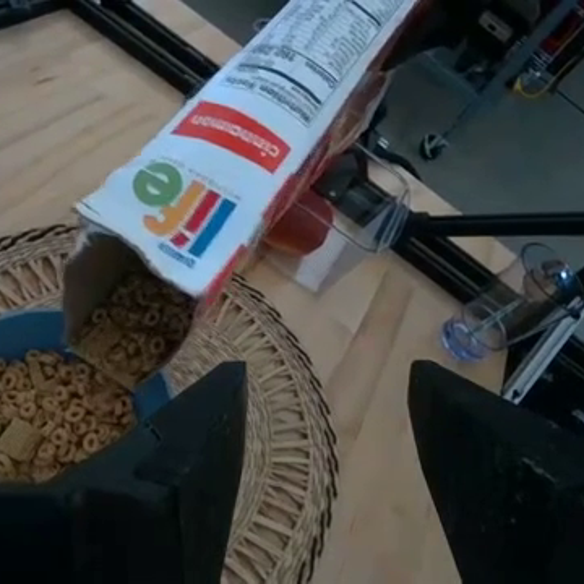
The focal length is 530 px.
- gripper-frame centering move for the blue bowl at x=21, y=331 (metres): left by 0.190, down by 0.087
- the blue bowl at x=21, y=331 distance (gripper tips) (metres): 0.308
